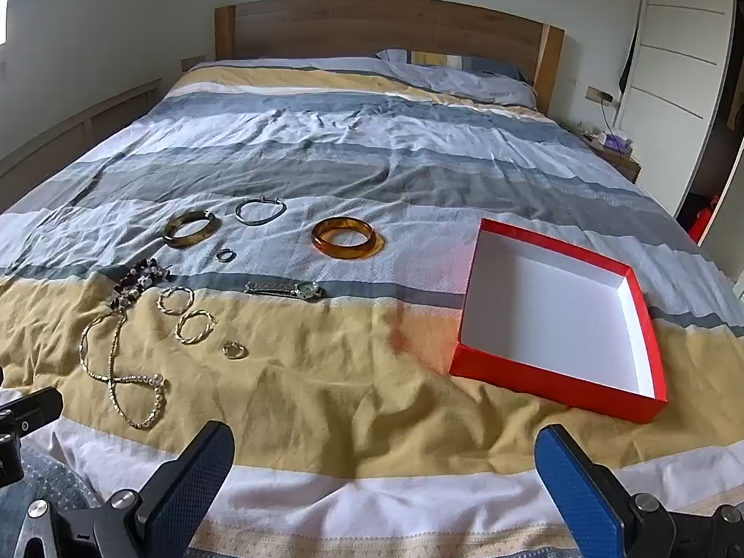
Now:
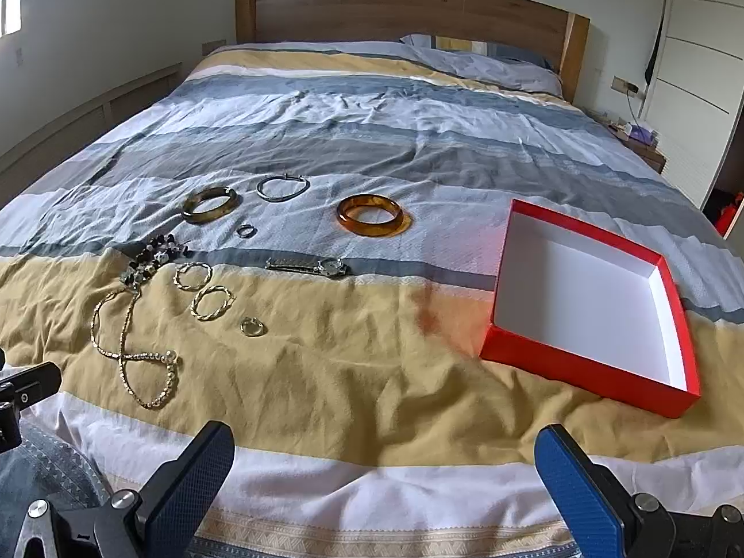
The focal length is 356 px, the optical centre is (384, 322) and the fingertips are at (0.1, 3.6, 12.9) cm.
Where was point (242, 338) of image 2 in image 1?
[224, 360]
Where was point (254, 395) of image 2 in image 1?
[237, 415]
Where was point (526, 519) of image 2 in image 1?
[496, 525]
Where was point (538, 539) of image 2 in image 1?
[509, 545]
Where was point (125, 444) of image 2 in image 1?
[117, 463]
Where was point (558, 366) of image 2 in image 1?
[526, 379]
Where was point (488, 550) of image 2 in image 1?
[461, 555]
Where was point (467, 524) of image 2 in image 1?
[439, 530]
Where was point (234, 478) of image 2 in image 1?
[222, 493]
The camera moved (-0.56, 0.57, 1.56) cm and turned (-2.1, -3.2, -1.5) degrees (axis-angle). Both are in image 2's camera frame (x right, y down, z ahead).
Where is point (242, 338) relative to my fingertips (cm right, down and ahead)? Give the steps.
Match in image 1: (224, 360)
Lens distortion: small
Without the rotation = (224, 360) rotated by (2.1, 3.2, 1.5) degrees = (247, 342)
Parallax in x = 247 − 242 = 5 px, too small to triangulate
Estimated depth ≈ 25.5 cm
Right of the camera ≈ -10.8 cm
Down from the camera ≈ 1.2 cm
Offset = (right, down, depth) − fingertips = (-10.8, 1.2, 25.5) − (0.1, 3.6, 12.9) = (-10.9, -2.4, 12.6) cm
Between the fingers? no
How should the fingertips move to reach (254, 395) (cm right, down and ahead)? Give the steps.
Match in image 1: (237, 415)
Lens distortion: too large to triangulate
Estimated depth ≈ 22.3 cm
Right of the camera ≈ -8.7 cm
Down from the camera ≈ 4.8 cm
Offset = (right, down, depth) − fingertips = (-8.7, 4.8, 22.3) − (0.1, 3.6, 12.9) = (-8.8, 1.2, 9.4) cm
Between the fingers? no
